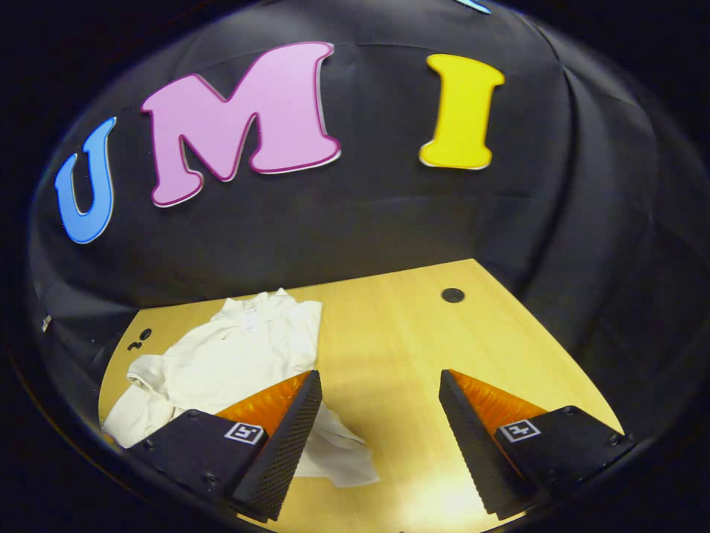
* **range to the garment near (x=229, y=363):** 36.9 cm
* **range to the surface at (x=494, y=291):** 48.0 cm
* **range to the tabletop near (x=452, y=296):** 49.1 cm
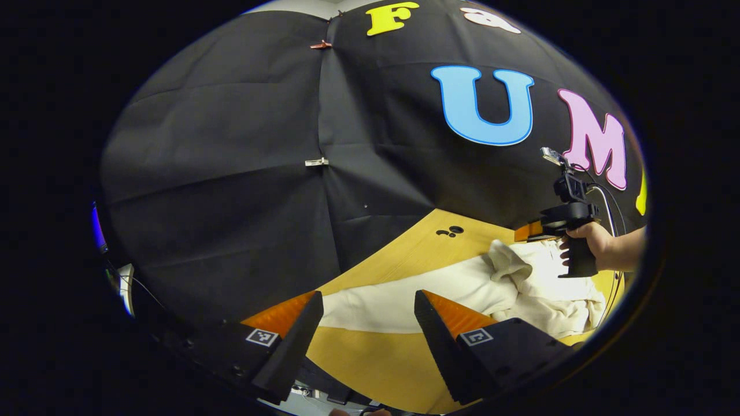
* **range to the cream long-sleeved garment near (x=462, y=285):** 35.4 cm
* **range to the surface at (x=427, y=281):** 38.7 cm
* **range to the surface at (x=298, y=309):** 11.2 cm
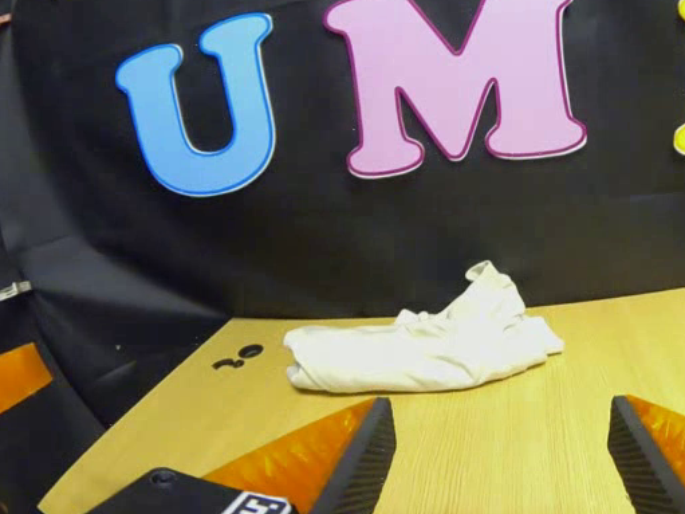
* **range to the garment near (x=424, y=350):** 65.2 cm
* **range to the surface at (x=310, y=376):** 63.5 cm
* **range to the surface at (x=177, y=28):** 58.0 cm
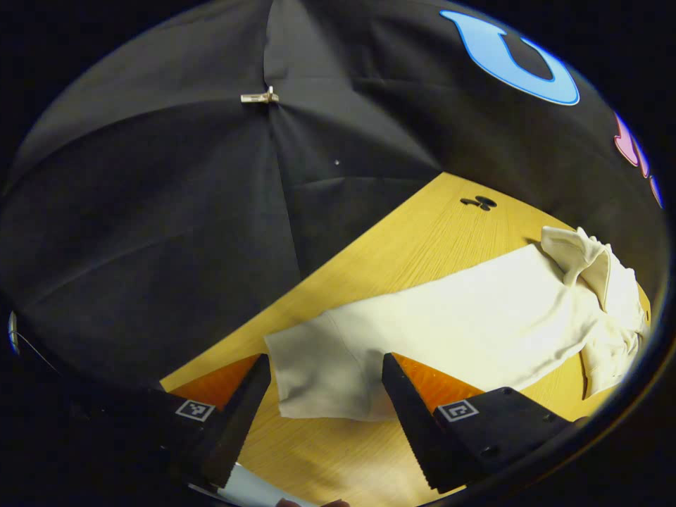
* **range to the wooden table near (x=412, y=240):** 31.6 cm
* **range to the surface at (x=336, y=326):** 19.4 cm
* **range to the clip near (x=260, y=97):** 37.6 cm
